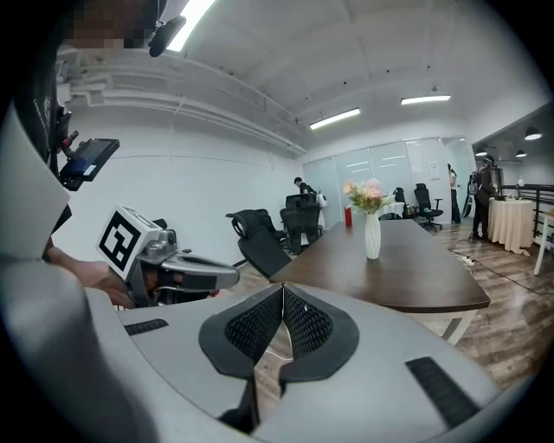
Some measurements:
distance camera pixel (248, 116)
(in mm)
Roughly 2587 mm.

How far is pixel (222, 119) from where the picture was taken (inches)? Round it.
It's roughly 71 in from the lens.

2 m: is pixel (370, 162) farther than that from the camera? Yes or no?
Yes

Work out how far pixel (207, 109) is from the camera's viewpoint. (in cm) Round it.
About 149 cm.

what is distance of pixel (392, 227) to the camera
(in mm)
Maybe 886 mm.

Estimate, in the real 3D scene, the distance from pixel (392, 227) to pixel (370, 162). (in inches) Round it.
Best guess: 128 in.

